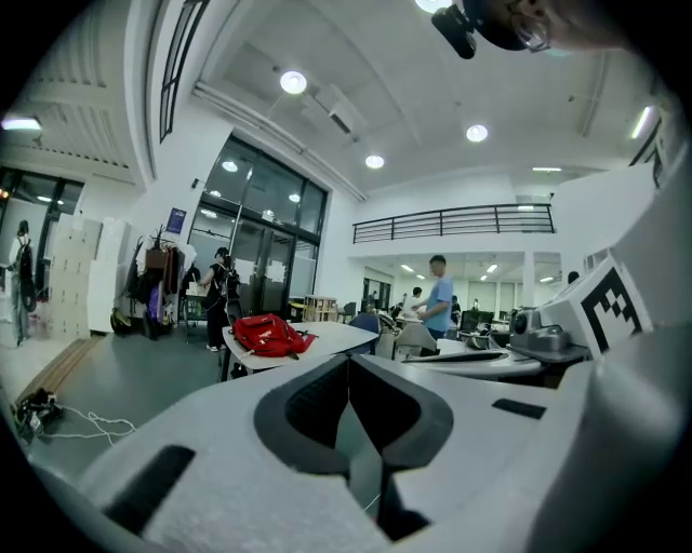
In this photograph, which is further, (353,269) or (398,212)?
(353,269)

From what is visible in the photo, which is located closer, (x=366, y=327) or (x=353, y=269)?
(x=366, y=327)

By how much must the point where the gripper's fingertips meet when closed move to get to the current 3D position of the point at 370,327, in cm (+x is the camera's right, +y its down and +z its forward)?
(29.9, 58.4, 185.9)

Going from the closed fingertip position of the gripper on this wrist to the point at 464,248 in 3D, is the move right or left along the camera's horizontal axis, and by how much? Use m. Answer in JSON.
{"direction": "right", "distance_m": 3.048}

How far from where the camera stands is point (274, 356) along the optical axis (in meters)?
0.724

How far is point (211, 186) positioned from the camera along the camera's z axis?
2.675 meters

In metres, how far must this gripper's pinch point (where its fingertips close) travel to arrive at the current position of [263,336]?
0.948

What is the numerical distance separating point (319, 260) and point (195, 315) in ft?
11.698

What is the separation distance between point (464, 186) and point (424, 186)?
49.03 inches

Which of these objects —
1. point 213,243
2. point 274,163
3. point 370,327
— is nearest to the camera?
point 370,327

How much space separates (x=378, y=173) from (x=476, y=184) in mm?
3027

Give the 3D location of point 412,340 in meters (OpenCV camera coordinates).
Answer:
(0.745, 0.717, 1.684)

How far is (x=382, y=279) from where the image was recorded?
6.774 metres

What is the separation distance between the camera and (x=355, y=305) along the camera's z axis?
470.3 centimetres

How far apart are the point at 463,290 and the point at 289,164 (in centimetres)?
829.0

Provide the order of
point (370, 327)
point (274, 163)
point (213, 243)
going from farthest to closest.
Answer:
1. point (274, 163)
2. point (213, 243)
3. point (370, 327)

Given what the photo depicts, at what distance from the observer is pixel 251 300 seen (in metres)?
3.566

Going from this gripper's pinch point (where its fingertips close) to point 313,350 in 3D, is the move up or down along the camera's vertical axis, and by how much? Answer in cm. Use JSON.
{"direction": "down", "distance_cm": 37.8}

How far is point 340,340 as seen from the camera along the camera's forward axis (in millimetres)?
1129

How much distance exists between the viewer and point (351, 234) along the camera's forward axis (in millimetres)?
5963

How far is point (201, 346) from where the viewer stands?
1.853 m

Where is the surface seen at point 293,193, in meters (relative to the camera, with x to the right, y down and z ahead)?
(-1.539, -2.460, 4.441)

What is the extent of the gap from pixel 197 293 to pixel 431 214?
5682 mm

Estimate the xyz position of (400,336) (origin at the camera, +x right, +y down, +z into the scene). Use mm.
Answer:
(627, 684, 1755)

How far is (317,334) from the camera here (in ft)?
4.009

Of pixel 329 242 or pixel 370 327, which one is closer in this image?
pixel 370 327

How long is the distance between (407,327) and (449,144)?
4807 millimetres
